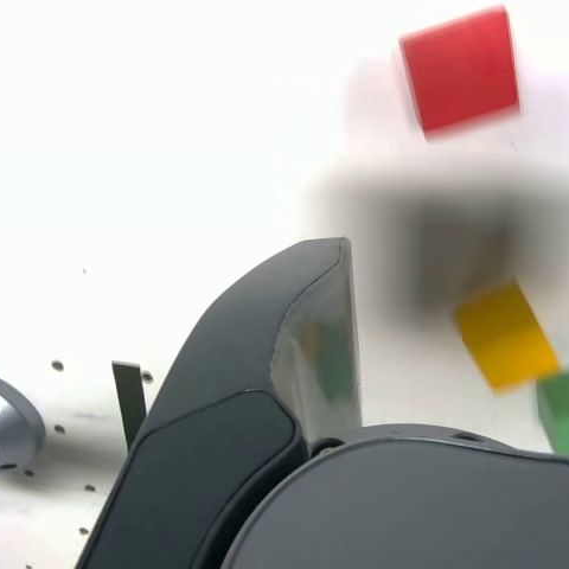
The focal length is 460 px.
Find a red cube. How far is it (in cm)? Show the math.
Location: (460, 62)
Opposite edges: (410, 85), (513, 56)
Size in the image = sqrt((513 - 410)^2 + (85 - 56)^2) = 107 px
True size ≈ 4.1 cm
Distance from the camera = focal length * true size / size in the image = 460 * 4.1 / 107 = 17.6 cm
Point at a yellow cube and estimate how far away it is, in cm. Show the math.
Location: (503, 334)
Opposite edges: (482, 297), (526, 379)
Size in the image = sqrt((526 - 482)^2 + (379 - 297)^2) = 93 px
True size ≈ 5.3 cm
Distance from the camera = focal length * true size / size in the image = 460 * 5.3 / 93 = 26.2 cm
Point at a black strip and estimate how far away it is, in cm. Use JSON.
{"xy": [128, 379], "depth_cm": 32.8}
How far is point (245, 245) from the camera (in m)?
0.270
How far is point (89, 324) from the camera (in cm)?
30.6
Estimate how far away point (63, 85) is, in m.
0.232
